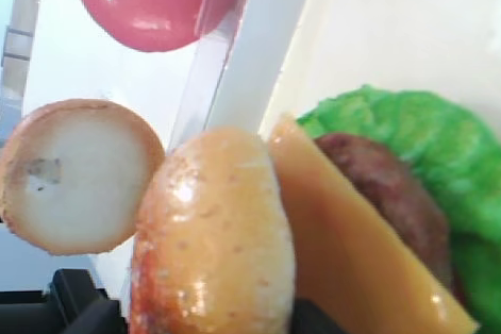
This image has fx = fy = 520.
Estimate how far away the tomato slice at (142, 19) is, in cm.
24.4
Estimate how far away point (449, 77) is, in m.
0.170
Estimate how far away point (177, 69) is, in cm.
33.5
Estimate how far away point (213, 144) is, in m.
0.115
